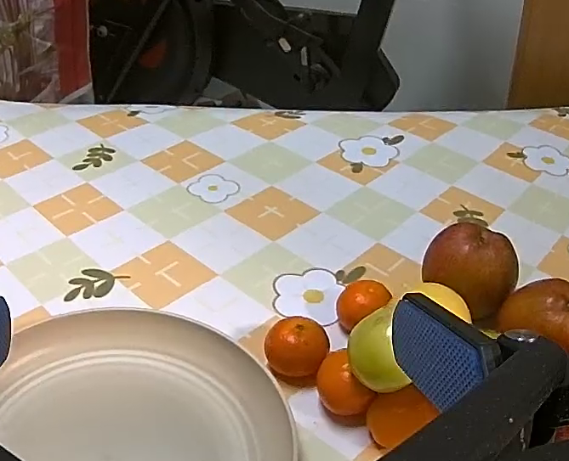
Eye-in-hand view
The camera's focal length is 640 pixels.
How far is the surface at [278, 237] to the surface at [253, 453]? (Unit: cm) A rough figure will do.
19
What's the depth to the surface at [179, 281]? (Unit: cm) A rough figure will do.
43
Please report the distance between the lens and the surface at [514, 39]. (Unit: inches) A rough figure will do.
51
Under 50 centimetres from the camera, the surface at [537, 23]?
no
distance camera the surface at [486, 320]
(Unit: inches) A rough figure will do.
16
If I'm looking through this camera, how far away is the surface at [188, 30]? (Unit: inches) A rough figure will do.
50
